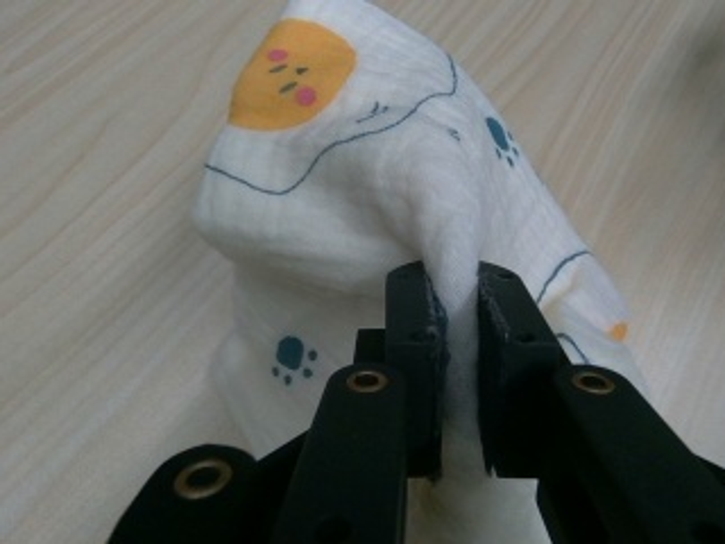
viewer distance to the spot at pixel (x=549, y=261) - 11.2 cm
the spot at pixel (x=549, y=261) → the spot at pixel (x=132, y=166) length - 16.1 cm
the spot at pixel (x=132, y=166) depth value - 19.7 cm
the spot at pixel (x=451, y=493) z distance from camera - 8.4 cm
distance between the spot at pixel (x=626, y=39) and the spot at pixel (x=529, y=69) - 5.9 cm
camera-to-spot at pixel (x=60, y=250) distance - 18.3 cm
